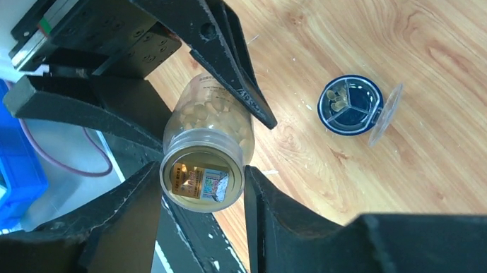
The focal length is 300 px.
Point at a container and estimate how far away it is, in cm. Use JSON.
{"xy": [208, 134], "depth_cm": 13.8}
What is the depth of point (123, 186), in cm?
11.0
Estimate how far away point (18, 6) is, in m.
0.115
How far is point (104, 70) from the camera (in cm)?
17.0
